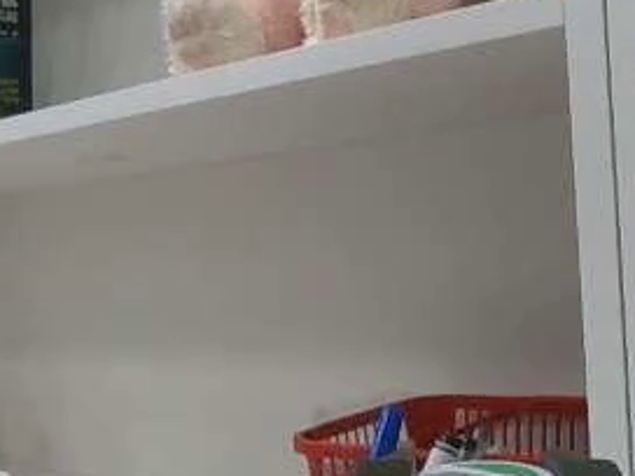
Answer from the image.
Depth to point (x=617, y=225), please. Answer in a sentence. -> Its depth is about 383mm.
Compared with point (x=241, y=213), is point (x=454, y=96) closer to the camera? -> yes
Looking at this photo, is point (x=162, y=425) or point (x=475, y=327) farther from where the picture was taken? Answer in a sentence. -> Point (x=162, y=425) is further away.
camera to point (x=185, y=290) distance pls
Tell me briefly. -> Depth: 934mm.
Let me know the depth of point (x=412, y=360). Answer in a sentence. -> That's 753mm.
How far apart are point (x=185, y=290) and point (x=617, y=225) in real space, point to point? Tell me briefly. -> Estimated: 611mm.
